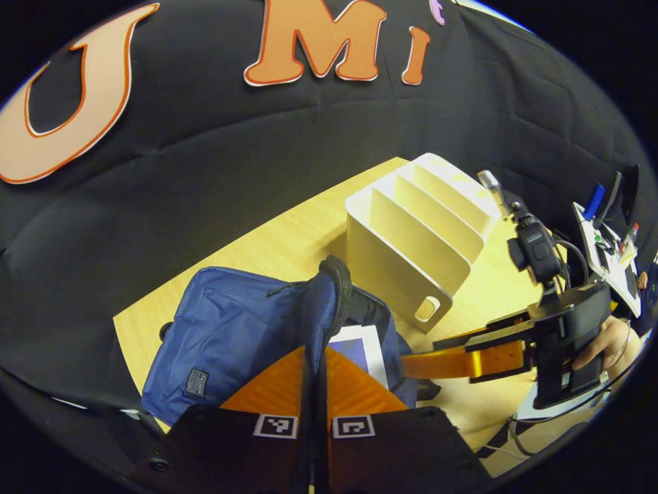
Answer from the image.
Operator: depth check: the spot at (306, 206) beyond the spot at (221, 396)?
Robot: Yes.
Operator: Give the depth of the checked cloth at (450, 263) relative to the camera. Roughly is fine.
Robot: Can't see any checked cloth.
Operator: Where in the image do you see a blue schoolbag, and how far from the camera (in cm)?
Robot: (220, 340), 27 cm
